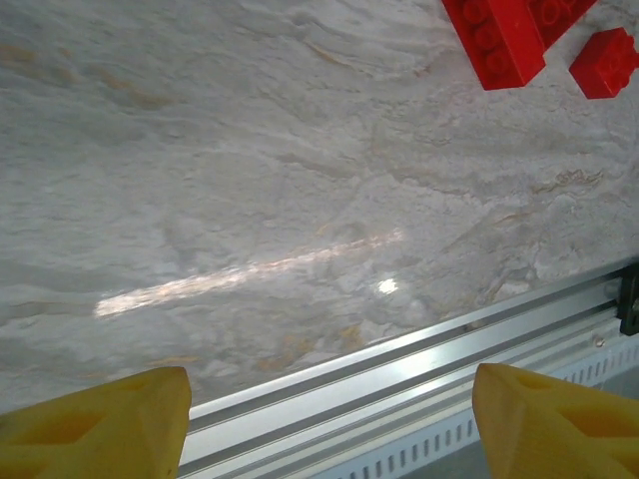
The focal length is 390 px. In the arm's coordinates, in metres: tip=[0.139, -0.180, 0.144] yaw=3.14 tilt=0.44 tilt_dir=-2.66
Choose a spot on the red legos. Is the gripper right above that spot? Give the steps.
Red legos: pixel (499, 41)
Where the gripper would land: (234, 249)
Error right in the picture ≈ 0.144 m
Error up in the picture ≈ 0.109 m
Picture right, in the arm's axes = (cos(yaw), sin(yaw)) = (cos(3.14), sin(3.14)) = (-1.000, 0.002)
Picture up, in the arm's axes = (-sin(yaw), cos(yaw)) = (-0.002, -1.000)
Move = error right × picture right + error up × picture up = 0.144 × (-1.000, 0.002) + 0.109 × (-0.002, -1.000) = (-0.144, -0.109) m
Goal = tip + move = (0.139, -0.180) + (-0.144, -0.109) = (-0.005, -0.289) m
Length of the move = √((-0.144)² + (-0.109)²) = 0.181 m
Lined up (within 0.02 m)? 0.181 ≥ 0.02, so no
